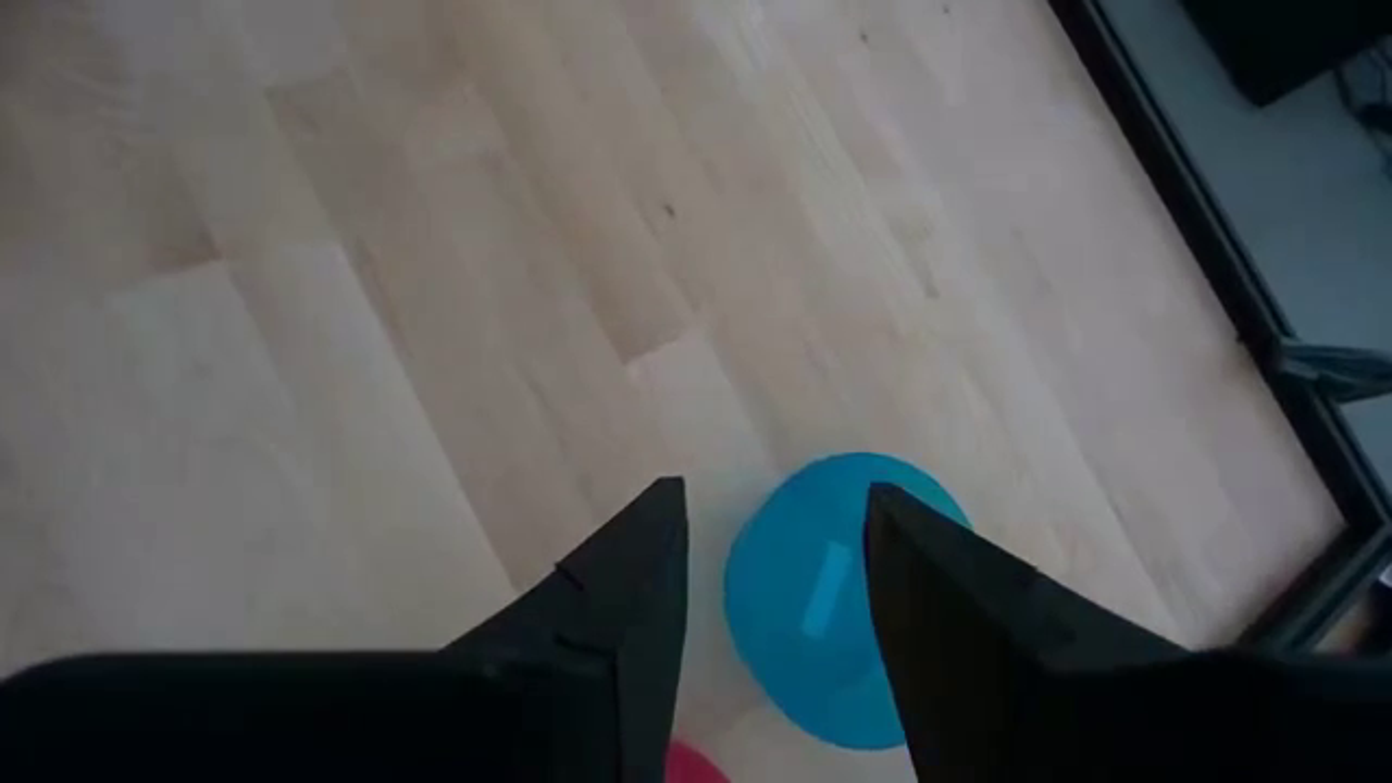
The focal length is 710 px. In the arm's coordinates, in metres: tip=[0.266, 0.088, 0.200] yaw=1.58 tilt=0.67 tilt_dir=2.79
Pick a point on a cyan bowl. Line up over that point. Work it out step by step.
Cyan bowl: pixel (838, 588)
Spot straight below the gripper: (592, 559)
Gap right in the image: about 0.117 m
Gap up in the image: about -0.012 m
Image right, in the arm's axes = (cos(yaw), sin(yaw)) = (cos(1.58), sin(1.58)) = (-0.009, 1.000)
Image up, in the arm's axes = (-sin(yaw), cos(yaw)) = (-1.000, -0.009)
Move = gap right * image right + gap up * image up = 0.117 * (-0.009, 1.000) + (-0.012) * (-1.000, -0.009) = (0.011, 0.117) m
Target = tip + move = (0.266, 0.088) + (0.011, 0.117) = (0.277, 0.205) m
Length of the move = sqrt(0.011^2 + 0.117^2) = 0.118 m
Lined up before moving (within 0.02 m)? 0.118 >= 0.02, so no
